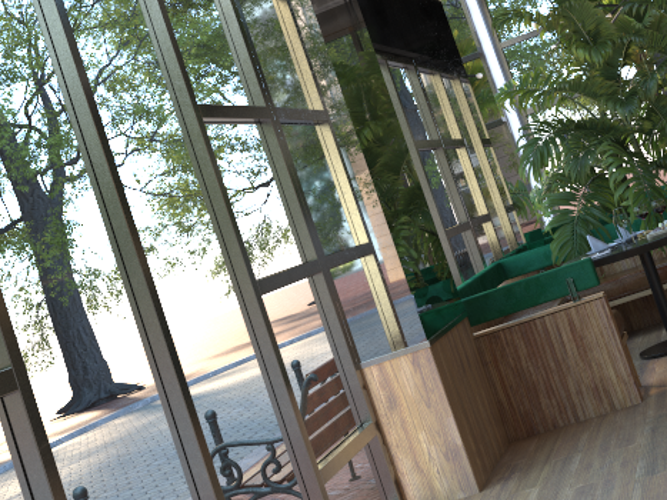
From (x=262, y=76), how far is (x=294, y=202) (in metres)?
0.67

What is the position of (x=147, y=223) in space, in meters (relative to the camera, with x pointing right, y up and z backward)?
(-0.70, 0.10, -4.87)

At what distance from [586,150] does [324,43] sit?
13.8 ft

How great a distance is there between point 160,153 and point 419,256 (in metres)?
2.01

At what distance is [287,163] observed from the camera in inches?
254

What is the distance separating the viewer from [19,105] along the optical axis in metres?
4.24

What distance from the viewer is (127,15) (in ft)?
17.4

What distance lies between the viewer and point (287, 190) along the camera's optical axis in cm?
643

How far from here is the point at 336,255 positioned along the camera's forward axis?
21.2 ft

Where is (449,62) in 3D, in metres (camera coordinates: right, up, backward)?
(0.94, 1.53, -10.22)

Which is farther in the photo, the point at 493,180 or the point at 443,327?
the point at 493,180

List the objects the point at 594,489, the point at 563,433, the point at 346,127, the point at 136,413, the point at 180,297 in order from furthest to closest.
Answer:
the point at 563,433 → the point at 346,127 → the point at 594,489 → the point at 180,297 → the point at 136,413

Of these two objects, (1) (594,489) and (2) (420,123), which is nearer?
(1) (594,489)

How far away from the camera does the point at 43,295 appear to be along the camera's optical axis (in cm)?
403

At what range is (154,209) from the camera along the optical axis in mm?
4970

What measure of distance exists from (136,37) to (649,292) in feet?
17.3

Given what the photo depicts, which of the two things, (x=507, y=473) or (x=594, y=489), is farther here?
(x=507, y=473)

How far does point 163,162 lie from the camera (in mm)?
5180

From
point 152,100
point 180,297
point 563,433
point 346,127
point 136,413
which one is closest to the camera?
point 136,413

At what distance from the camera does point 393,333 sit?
6418 millimetres

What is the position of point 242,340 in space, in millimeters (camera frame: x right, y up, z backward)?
(-375, -369, -5365)

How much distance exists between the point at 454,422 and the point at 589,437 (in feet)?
2.66

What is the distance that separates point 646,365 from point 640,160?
273 cm
